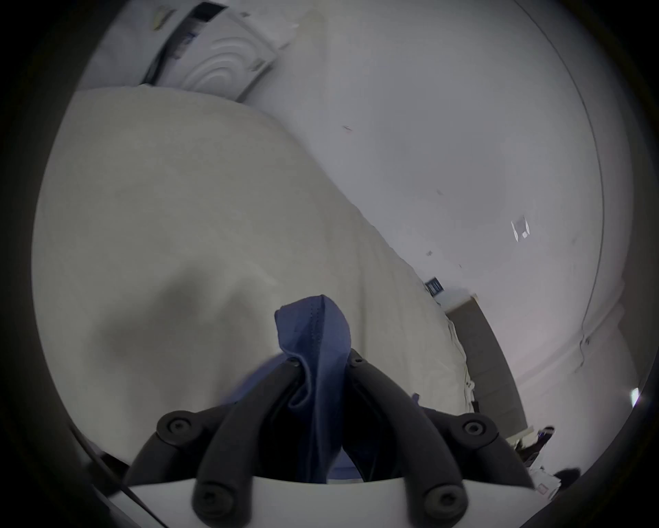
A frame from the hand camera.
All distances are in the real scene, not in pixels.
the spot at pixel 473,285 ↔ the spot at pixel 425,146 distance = 118cm
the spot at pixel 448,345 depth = 93cm
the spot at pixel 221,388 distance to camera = 15cm
